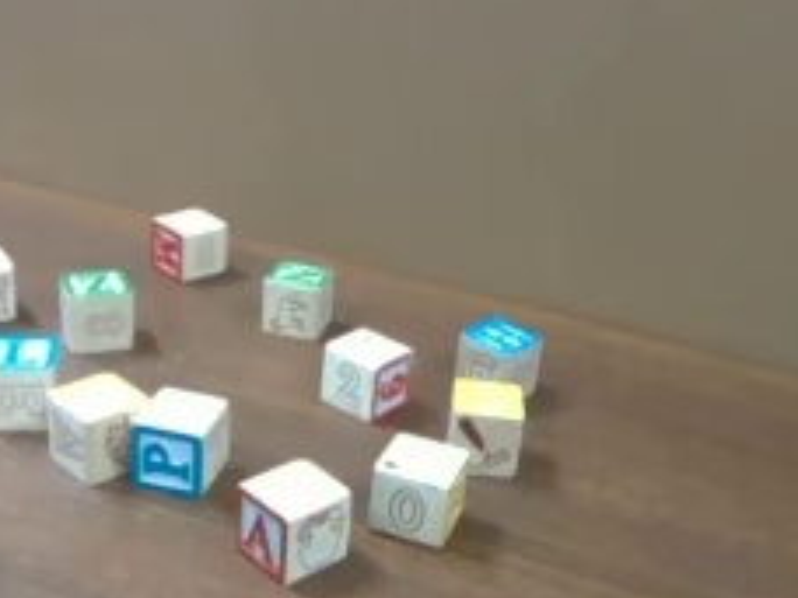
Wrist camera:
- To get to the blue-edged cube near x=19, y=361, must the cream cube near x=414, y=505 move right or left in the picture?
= left
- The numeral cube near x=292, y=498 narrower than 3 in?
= Yes.
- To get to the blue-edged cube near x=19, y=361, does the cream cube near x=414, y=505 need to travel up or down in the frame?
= up
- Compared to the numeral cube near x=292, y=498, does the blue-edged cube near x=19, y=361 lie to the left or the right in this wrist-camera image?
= left
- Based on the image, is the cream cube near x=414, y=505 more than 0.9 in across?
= Yes.
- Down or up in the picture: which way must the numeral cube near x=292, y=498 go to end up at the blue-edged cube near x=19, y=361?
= up
